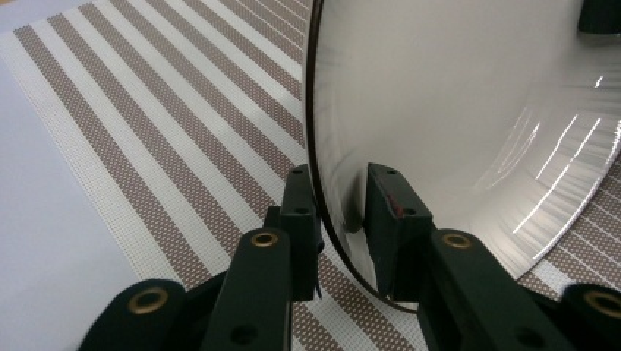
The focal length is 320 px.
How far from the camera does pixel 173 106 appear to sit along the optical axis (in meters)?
0.195

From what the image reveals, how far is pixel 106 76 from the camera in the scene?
206mm

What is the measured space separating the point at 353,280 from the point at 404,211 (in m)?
0.082

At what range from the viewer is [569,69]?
156mm

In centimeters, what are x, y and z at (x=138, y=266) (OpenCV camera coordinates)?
(-7.9, 4.2, 14.5)

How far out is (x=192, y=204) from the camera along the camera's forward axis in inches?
6.39

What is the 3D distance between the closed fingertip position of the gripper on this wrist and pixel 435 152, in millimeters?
57

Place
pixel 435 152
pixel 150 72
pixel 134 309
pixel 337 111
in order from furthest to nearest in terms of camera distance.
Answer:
pixel 150 72
pixel 435 152
pixel 337 111
pixel 134 309

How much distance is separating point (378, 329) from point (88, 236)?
0.142 meters

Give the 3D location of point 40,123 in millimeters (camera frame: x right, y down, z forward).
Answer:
(-158, -31, 185)

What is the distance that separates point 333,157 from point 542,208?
136mm

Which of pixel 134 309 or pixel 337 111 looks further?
pixel 337 111

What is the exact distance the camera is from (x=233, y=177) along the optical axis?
17.2 centimetres

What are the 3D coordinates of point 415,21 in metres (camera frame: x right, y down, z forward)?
(0.033, -0.048, 0.099)

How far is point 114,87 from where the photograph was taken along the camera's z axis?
202 millimetres

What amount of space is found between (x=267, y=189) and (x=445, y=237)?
11.2cm

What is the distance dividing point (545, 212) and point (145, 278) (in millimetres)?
198

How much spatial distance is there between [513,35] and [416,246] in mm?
116

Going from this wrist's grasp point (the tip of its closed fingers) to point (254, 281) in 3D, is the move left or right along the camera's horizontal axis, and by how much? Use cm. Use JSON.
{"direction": "left", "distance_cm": 2.0}

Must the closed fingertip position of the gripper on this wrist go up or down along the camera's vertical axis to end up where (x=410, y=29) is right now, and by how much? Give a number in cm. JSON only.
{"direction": "up", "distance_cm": 5.3}

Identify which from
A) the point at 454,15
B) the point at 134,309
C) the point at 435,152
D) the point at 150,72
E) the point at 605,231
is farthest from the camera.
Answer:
the point at 150,72

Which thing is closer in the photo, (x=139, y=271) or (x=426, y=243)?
(x=426, y=243)

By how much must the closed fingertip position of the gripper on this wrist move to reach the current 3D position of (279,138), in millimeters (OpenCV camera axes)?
(-28, -29, 73)

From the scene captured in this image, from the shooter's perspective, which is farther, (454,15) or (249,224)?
(249,224)

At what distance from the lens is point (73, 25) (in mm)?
232

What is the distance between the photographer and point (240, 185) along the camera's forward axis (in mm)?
169

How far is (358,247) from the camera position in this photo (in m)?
0.102
